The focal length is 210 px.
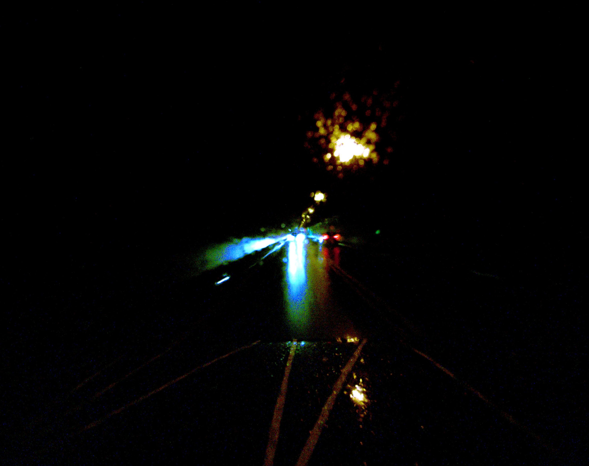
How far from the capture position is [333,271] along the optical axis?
8668 mm

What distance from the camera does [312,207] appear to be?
27939 millimetres

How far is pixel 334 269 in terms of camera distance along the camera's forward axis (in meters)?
8.97

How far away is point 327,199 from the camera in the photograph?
2307 centimetres

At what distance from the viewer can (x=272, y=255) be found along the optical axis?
15.6 metres

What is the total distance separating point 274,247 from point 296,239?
1566cm

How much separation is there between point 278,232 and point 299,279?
3257 cm

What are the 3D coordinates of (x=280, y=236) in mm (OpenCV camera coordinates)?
(-3078, 325, 41861)

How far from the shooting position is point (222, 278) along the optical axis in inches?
287

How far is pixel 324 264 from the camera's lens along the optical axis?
33.6ft

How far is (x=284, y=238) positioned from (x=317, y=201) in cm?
2946

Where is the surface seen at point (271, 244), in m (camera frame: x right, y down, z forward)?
(-3.05, 1.21, 25.81)

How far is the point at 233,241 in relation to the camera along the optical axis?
36.9 ft

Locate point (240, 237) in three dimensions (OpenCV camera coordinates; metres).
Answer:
(-3.43, 0.13, 12.76)

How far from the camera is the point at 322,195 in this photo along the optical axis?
19.4 meters
